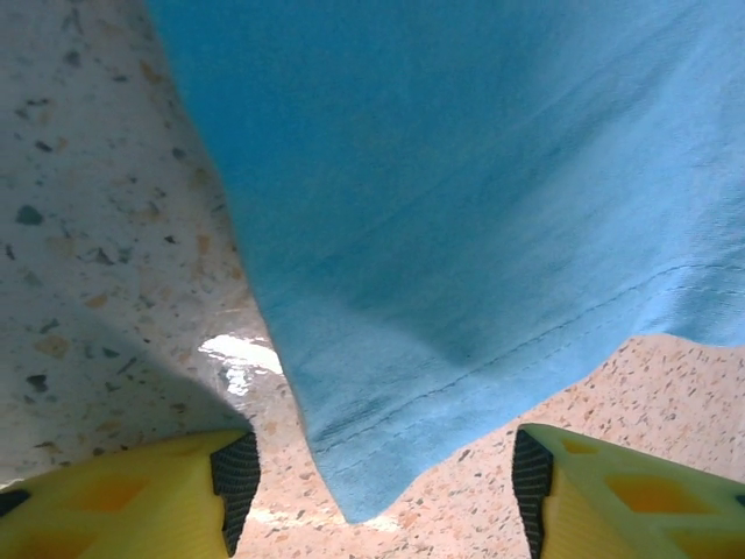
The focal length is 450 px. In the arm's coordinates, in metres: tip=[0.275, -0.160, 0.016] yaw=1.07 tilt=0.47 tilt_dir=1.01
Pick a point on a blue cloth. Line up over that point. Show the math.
Blue cloth: pixel (484, 191)
Spot straight below the gripper: (363, 421)
Offset right in the image: about 0.024 m
Offset up in the image: about 0.048 m
Image right, in the arm's axes = (cos(yaw), sin(yaw)) = (cos(1.07), sin(1.07)) = (0.480, 0.877)
Image up, in the arm's axes = (-sin(yaw), cos(yaw)) = (-0.877, 0.480)
Move = offset right * image right + offset up * image up = 0.024 * (0.480, 0.877) + 0.048 * (-0.877, 0.480) = (-0.031, 0.044) m
New position = tip + move = (0.275, -0.160) + (-0.031, 0.044) = (0.244, -0.116) m
Distance to move = sqrt((-0.031)^2 + 0.044^2) = 0.054 m
Lined up to begin with (within 0.02 m)? 0.054 >= 0.02, so no
